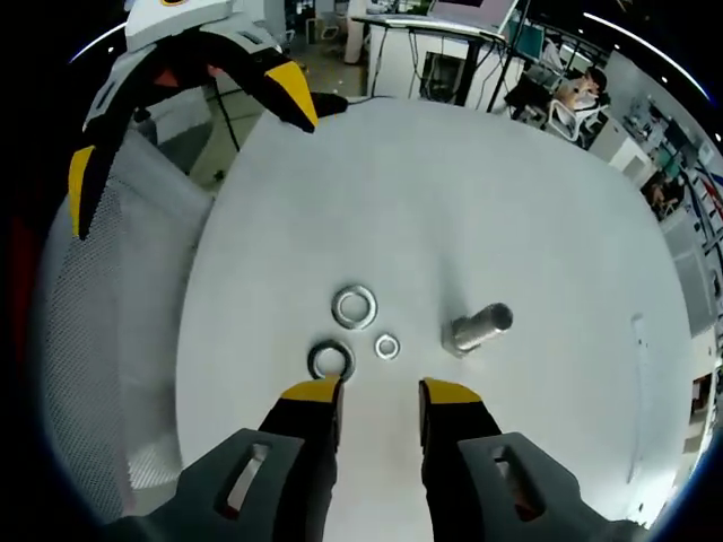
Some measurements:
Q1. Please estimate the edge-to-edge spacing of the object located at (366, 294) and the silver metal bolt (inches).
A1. 2.1

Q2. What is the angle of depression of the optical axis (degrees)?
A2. 64

